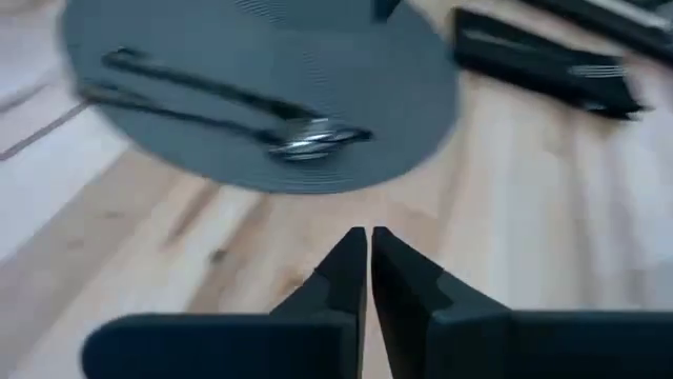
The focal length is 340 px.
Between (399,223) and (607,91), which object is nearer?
(399,223)

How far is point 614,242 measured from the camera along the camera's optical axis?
0.926 feet

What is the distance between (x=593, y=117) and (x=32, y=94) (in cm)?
52.4

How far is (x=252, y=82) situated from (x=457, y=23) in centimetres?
27.4

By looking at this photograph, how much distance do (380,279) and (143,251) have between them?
0.522 feet

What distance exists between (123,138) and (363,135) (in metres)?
0.17

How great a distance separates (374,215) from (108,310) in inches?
6.52

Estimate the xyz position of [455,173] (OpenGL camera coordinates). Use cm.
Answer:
(10.2, 1.5, -28.3)

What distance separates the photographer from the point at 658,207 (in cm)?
32.1

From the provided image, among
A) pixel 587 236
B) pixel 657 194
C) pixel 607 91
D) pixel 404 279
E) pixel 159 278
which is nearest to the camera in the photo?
pixel 404 279

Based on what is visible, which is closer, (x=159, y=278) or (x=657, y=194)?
(x=159, y=278)

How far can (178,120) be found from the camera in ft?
0.82

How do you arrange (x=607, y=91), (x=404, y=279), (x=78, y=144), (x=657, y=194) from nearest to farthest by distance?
1. (x=404, y=279)
2. (x=78, y=144)
3. (x=657, y=194)
4. (x=607, y=91)

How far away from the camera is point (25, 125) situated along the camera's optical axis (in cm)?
22.2

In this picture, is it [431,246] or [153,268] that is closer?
[153,268]

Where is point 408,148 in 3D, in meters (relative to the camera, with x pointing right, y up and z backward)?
(0.063, 0.035, -0.285)

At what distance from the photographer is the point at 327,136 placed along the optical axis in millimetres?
267

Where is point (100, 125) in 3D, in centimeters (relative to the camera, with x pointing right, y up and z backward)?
(-15.9, 4.5, -23.3)

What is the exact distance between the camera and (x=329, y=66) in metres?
0.32

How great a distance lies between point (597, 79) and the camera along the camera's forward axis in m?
0.40

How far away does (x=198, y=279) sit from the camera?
192 millimetres

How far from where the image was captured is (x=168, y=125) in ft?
0.80

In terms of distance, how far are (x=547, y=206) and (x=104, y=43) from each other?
1.276 ft
